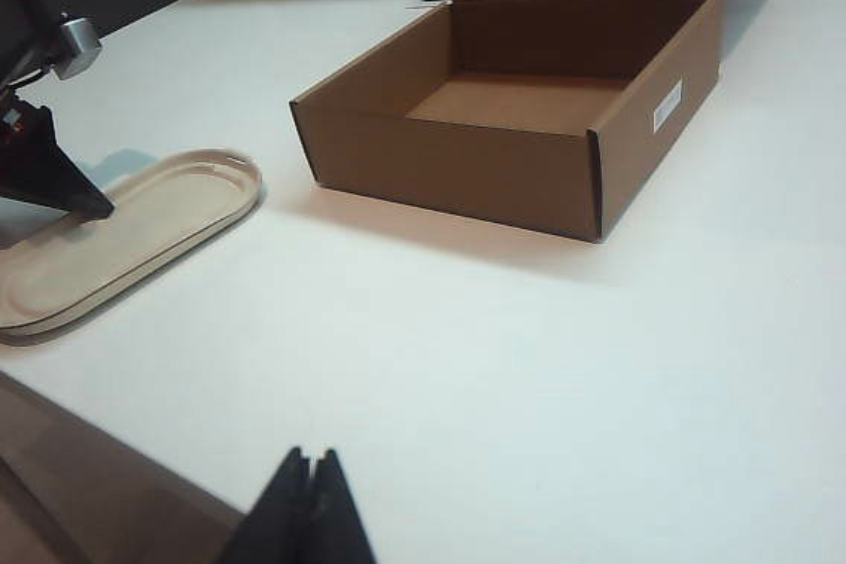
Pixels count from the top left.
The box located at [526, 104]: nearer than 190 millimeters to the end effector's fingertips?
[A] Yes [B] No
B
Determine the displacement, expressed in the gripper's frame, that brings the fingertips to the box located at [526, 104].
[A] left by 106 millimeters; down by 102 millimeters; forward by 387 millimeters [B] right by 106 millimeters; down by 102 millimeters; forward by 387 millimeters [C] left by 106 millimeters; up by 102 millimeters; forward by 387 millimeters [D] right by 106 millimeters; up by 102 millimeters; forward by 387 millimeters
B
